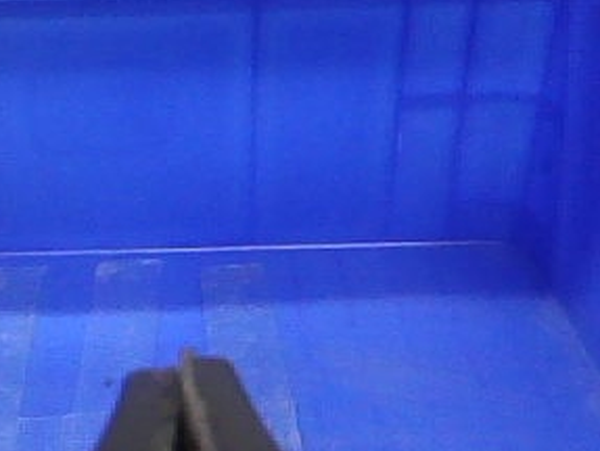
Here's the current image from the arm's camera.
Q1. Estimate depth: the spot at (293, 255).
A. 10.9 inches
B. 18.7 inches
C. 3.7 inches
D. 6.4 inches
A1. B

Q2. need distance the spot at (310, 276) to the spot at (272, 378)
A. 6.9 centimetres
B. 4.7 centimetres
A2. A

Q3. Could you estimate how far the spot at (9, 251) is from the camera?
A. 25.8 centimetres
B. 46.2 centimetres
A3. B

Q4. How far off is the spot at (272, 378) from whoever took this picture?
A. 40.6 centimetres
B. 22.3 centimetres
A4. A

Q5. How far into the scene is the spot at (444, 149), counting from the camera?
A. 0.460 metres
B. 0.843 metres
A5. A

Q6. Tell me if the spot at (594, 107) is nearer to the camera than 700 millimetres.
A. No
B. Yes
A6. B

